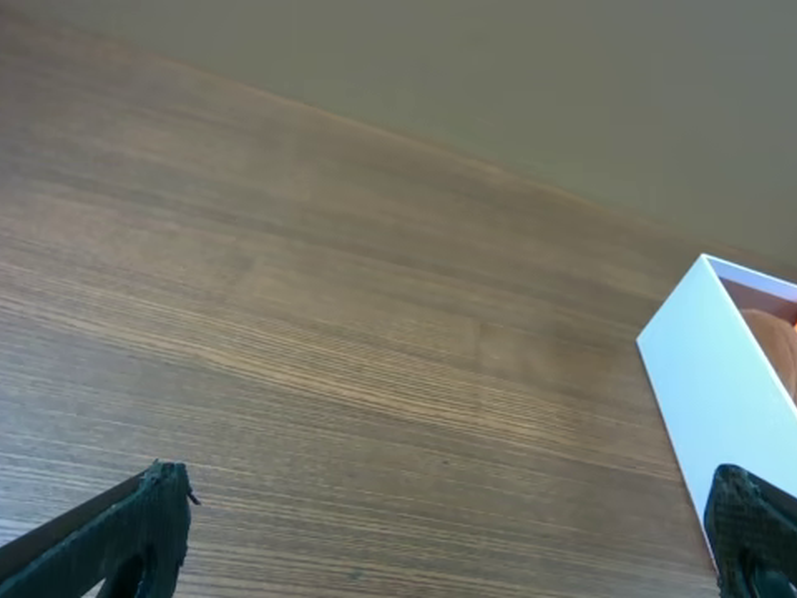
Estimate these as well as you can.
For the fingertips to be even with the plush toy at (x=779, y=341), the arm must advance 21.8cm.
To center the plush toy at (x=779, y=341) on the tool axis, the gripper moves 20.6cm to the right and 9.8cm down.
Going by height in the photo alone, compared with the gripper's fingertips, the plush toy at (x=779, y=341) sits higher.
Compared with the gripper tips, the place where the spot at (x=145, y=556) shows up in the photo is lower.
